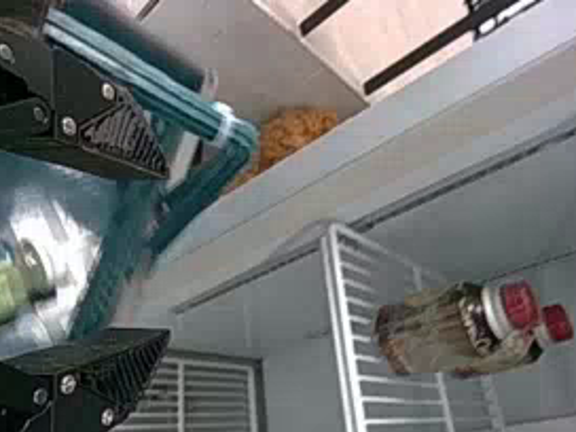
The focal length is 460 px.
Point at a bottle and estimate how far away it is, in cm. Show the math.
Position in the image: (441, 331)
Opposite edges: (380, 345), (539, 308)
Size in pixels = √((539 - 380)² + (345 - 308)²) = 163 px
Physical size ≈ 12.8 cm
Depth = focal length × physical size / size in pixels = 460 × 12.8 / 163 = 36.1 cm
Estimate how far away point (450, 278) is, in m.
0.621
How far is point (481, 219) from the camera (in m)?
0.466
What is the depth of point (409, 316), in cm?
38.2
